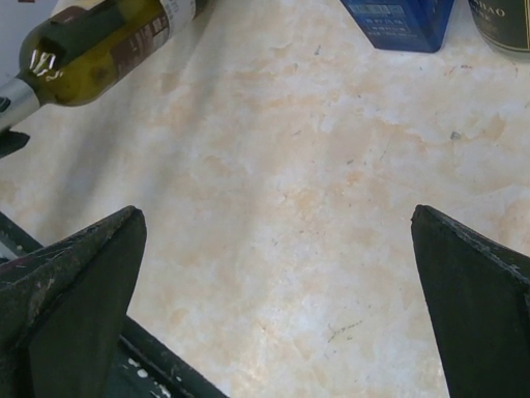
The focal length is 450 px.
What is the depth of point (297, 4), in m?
0.453
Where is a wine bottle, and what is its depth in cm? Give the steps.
Position in the image: (87, 46)
Edges: (64, 9), (110, 85)
Size in pixels = √((110 − 64)² + (85 − 9)²) = 89 px
Real size ≈ 7.2 cm
Distance = focal length × real size ÷ size in pixels = 450 × 7.2 ÷ 89 = 36.4 cm
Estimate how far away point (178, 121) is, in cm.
49.2
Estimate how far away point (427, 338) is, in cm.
31.1
